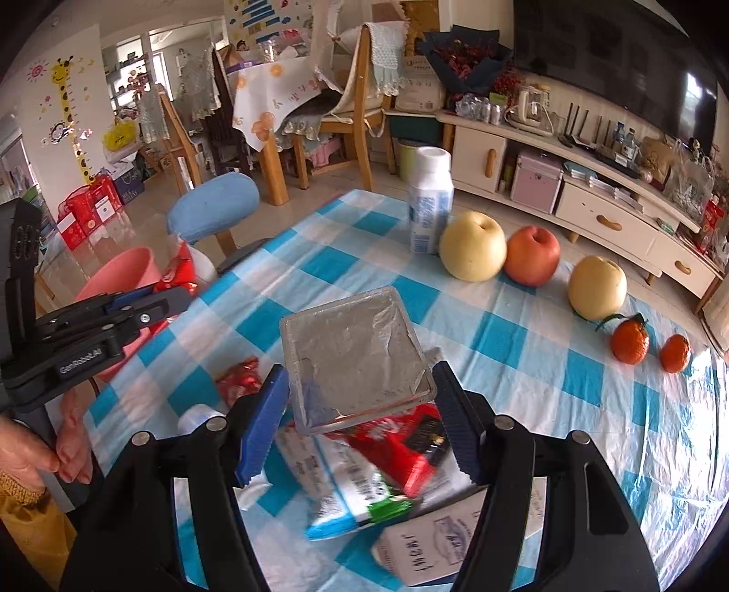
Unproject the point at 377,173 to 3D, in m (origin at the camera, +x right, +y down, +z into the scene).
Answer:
(0.108, -0.767, 1.608)

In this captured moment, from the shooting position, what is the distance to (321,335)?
0.132 metres

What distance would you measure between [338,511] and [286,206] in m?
1.482

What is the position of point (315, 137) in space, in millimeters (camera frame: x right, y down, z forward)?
(-226, -802, 1230)

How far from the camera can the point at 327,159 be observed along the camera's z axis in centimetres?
170.2

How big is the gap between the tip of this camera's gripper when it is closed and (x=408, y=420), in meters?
0.077

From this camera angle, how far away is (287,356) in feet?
0.420

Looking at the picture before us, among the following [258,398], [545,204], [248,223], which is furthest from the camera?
[248,223]

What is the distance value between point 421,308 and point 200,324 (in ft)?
0.851

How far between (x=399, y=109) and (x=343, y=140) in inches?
23.52

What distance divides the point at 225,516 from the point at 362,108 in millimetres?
1349

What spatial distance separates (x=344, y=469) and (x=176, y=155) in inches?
82.39

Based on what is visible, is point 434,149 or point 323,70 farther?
point 323,70

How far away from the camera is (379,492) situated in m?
0.153

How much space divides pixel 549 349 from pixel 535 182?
108.0 cm

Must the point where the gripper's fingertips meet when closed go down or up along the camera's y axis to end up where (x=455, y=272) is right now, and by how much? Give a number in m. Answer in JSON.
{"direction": "up", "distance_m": 0.065}

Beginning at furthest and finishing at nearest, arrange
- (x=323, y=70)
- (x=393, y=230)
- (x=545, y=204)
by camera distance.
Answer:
1. (x=545, y=204)
2. (x=323, y=70)
3. (x=393, y=230)

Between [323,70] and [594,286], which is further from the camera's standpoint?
[323,70]

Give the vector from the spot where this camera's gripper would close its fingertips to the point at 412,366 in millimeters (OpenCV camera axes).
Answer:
(22, -6, -13)

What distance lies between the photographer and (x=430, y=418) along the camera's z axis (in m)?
0.178

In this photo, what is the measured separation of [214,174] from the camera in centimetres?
154.1

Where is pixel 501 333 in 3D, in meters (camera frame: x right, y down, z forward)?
(0.150, 0.039, 0.267)

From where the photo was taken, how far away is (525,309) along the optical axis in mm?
284

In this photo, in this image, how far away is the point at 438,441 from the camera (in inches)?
6.27

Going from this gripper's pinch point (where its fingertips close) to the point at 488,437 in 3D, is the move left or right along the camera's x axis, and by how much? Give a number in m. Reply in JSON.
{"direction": "right", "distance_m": 0.037}

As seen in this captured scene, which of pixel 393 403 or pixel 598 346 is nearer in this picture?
pixel 393 403

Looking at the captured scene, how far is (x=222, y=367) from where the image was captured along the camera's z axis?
25.6cm
